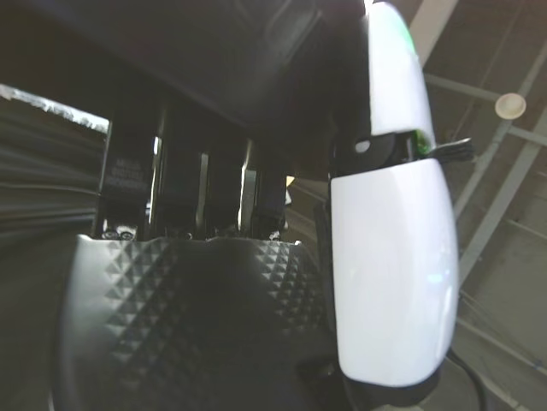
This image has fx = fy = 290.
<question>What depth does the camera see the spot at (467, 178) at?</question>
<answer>171 cm</answer>
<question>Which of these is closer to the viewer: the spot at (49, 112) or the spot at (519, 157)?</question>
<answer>the spot at (49, 112)</answer>
